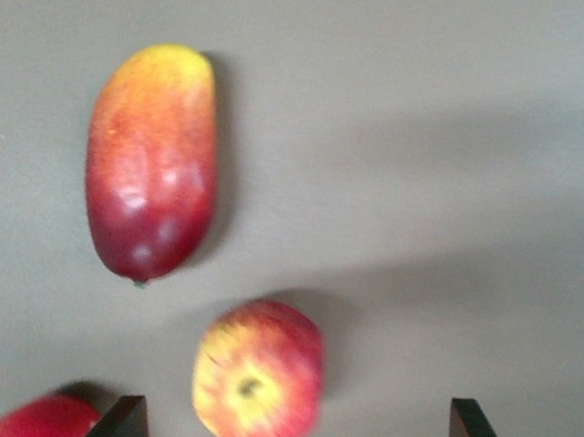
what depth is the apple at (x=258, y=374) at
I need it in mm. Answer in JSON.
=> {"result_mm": 239}
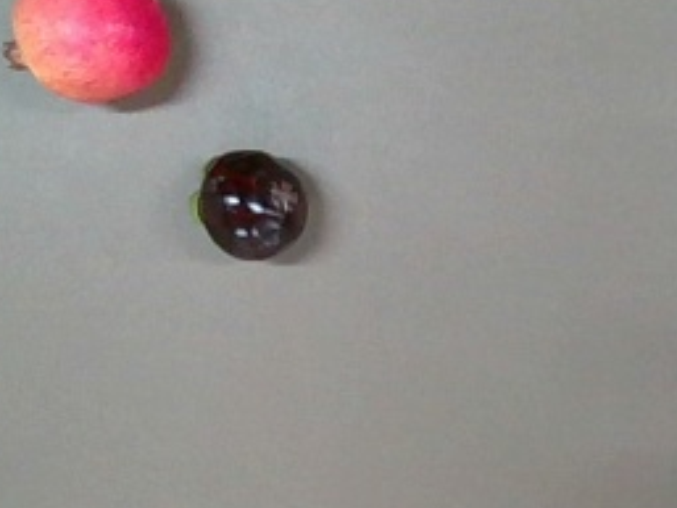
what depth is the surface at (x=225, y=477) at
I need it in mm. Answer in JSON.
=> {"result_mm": 631}
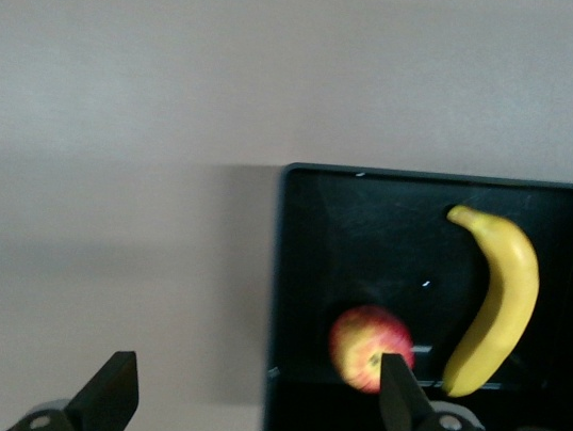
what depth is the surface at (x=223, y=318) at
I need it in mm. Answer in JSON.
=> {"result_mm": 411}
